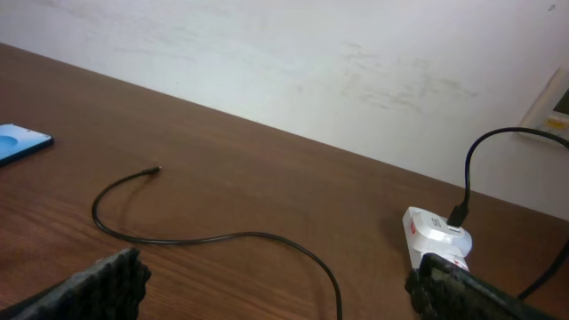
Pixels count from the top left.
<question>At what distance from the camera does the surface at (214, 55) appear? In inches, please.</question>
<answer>~23.7 inches.</answer>
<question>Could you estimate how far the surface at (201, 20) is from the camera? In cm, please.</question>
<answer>~57.5 centimetres.</answer>
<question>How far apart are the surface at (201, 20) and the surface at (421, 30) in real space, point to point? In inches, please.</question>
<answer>~16.4 inches.</answer>
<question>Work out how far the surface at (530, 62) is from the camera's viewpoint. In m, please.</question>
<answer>~0.492 metres.</answer>
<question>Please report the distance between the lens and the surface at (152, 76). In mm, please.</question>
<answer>~652 millimetres.</answer>
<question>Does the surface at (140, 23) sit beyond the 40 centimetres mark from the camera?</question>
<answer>Yes.</answer>
